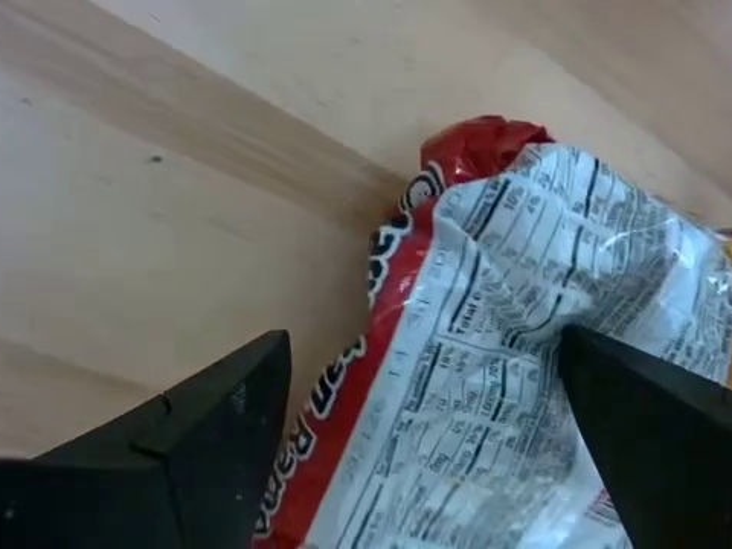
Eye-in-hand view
Input: What two moves in the plane at right angles to the fingers would put the TCP in line with the snack bag at (x=433, y=458)?
Output: Go 0.1 cm to the left and 1.7 cm down.
Input: From where this photo was taken, how far away is the snack bag at (x=433, y=458)?
Output: 10.3 cm, roughly.
